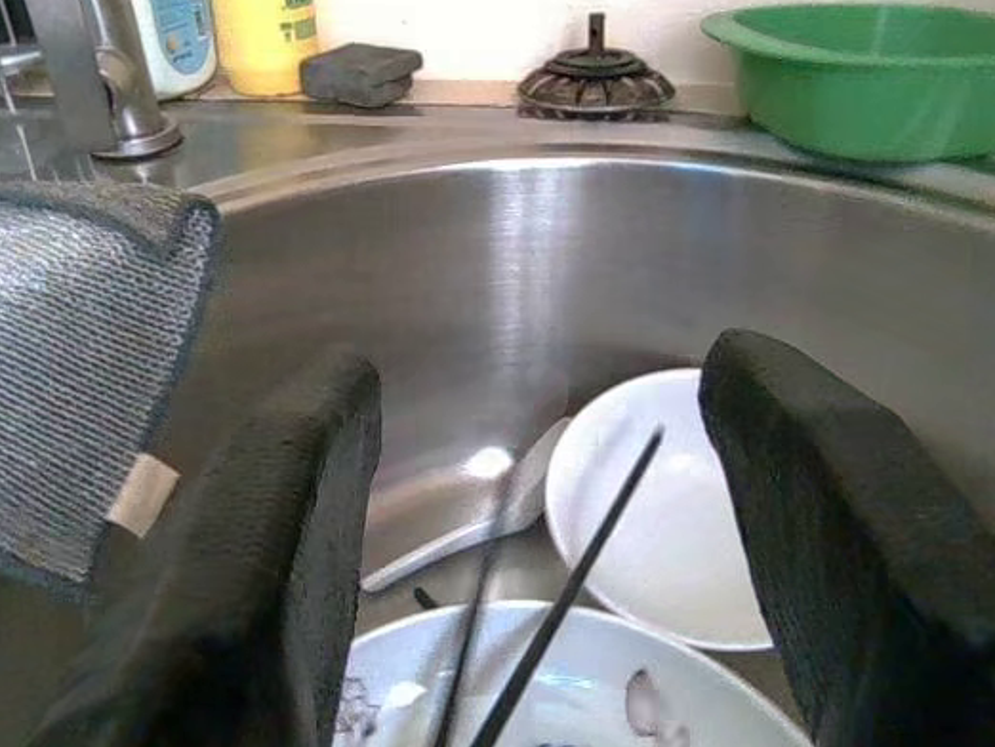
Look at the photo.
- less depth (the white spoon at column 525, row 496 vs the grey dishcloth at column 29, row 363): The grey dishcloth
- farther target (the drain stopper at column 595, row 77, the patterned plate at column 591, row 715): The drain stopper
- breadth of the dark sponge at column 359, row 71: 5.7 cm
